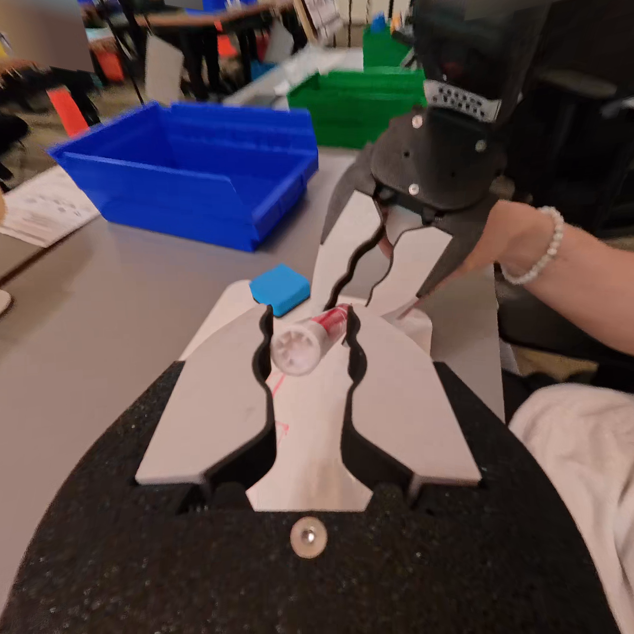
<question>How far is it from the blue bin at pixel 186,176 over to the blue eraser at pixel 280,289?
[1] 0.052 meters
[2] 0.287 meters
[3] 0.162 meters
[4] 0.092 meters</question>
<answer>3</answer>
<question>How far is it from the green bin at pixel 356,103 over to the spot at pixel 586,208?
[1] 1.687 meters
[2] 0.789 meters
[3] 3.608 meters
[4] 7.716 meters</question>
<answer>2</answer>
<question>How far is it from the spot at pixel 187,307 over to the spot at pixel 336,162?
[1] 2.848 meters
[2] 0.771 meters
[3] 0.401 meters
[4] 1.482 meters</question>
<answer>3</answer>
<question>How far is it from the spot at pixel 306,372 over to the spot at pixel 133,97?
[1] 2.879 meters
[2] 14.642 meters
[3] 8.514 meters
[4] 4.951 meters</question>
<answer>4</answer>
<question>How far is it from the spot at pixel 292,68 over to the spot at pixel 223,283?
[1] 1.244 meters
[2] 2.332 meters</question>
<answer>1</answer>
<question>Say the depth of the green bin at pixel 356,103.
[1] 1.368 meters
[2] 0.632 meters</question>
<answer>2</answer>
